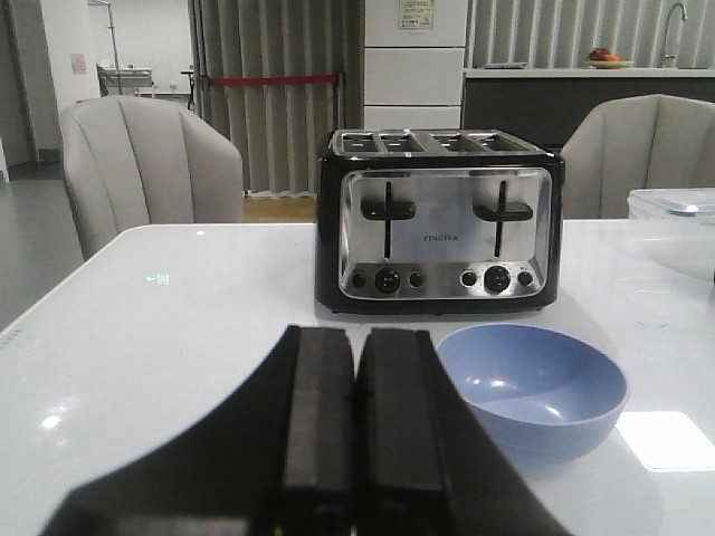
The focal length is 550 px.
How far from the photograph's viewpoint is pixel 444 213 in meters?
0.56

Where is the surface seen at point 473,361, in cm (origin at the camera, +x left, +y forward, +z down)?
(-9.4, 45.2, 9.7)

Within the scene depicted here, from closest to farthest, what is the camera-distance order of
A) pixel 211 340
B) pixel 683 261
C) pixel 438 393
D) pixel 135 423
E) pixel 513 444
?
pixel 438 393
pixel 513 444
pixel 135 423
pixel 211 340
pixel 683 261

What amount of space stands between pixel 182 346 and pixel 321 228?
18.0 cm

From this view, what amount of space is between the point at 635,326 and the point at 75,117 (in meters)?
1.38

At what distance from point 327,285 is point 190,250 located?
318mm

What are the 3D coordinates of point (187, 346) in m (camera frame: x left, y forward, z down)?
(0.167, 0.538, 0.101)

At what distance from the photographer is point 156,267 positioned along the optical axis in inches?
29.19

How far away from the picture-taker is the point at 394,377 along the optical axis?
9.6 cm

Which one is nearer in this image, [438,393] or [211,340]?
[438,393]

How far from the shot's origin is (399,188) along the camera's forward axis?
1.795 ft

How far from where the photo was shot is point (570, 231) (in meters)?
0.90

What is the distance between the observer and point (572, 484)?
1.203ft

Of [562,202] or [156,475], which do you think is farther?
[562,202]

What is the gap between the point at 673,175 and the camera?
63.35 inches

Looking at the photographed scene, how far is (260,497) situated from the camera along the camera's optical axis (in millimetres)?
65

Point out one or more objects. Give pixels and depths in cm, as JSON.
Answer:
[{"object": "blue bowl", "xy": [533, 386], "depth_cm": 44.8}]

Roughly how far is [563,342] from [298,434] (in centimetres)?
40.4
